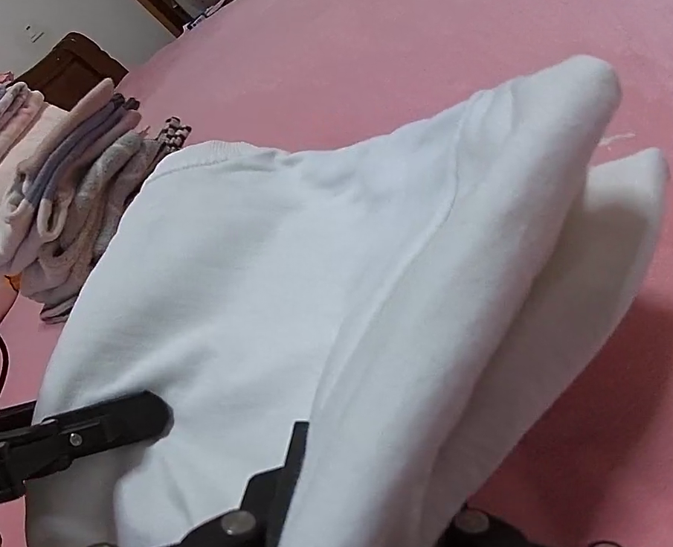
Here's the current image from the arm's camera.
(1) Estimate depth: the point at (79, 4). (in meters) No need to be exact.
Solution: 1.77 m.
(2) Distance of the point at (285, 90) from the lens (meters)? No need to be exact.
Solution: 0.45 m.
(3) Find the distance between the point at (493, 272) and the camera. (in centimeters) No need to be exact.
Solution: 7 cm.
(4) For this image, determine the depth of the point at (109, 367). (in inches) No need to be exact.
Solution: 6 in.
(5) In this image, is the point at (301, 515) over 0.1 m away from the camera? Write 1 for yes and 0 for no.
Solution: 0
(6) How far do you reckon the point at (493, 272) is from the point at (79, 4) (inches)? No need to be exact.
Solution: 102 in.
